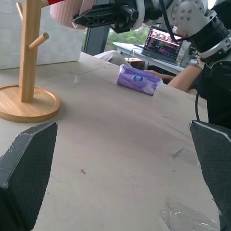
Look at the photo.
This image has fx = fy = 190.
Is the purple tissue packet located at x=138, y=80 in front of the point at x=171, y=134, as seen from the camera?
No.
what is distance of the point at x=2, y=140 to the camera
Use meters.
Around 0.257 m.
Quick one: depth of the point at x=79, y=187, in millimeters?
It's about 227 mm away.
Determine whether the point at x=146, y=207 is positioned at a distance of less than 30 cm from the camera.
Yes.
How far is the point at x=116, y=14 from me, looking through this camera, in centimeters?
29.6 cm or so.
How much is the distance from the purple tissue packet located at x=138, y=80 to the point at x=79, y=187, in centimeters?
approx 40.6 cm
